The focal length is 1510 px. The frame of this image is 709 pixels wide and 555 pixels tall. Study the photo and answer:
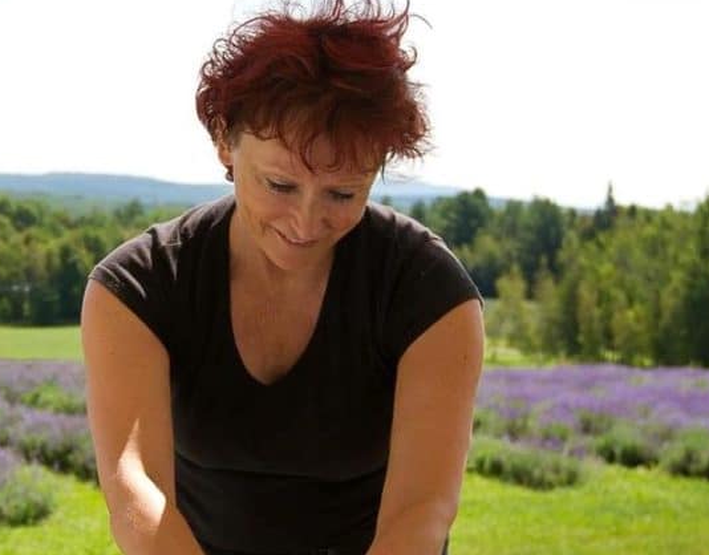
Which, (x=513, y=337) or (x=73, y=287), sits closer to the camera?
(x=73, y=287)

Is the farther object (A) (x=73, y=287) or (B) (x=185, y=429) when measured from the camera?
(A) (x=73, y=287)

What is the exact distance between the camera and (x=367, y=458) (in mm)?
1828

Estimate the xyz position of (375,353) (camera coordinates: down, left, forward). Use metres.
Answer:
(0.09, -0.02, 1.78)

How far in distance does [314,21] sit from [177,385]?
1.57 ft

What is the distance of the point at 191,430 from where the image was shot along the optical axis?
1825 mm

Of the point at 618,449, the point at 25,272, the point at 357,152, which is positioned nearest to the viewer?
the point at 357,152

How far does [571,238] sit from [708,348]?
0.93 metres

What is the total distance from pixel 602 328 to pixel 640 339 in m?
0.19

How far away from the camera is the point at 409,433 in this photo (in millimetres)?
1679

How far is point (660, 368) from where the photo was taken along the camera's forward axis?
746 centimetres

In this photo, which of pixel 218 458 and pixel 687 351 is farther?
pixel 687 351

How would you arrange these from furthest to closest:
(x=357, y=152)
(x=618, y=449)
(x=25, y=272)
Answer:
1. (x=618, y=449)
2. (x=25, y=272)
3. (x=357, y=152)

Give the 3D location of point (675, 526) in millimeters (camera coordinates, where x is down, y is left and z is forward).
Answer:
(932, -1195, 5711)

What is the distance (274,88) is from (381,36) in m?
0.14

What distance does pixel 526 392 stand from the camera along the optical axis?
7101mm

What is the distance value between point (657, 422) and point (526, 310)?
885 mm

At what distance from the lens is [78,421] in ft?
18.5

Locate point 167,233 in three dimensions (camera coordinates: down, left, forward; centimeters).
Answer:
(-5, 22, 180)

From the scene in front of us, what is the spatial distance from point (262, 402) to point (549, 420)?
5066 mm

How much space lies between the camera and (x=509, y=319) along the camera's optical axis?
282 inches

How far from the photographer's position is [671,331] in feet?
24.8

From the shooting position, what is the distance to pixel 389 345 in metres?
1.77
